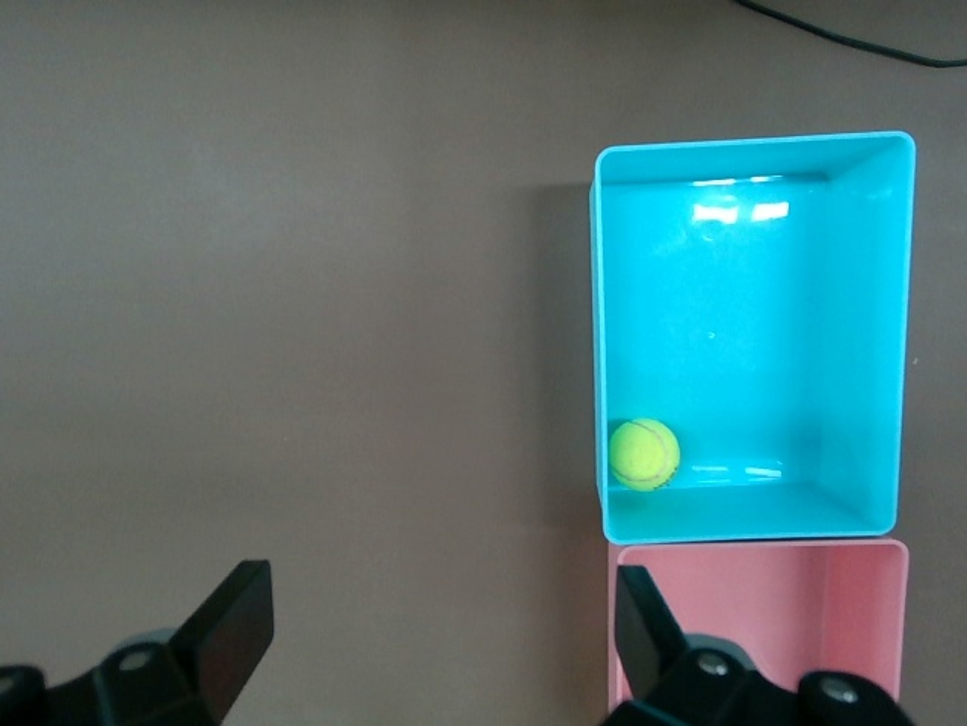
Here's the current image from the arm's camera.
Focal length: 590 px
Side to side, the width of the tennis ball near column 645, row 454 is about 0.061 m.
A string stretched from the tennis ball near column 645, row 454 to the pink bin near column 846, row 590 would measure 0.249 m.
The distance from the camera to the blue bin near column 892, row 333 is 0.461 m.
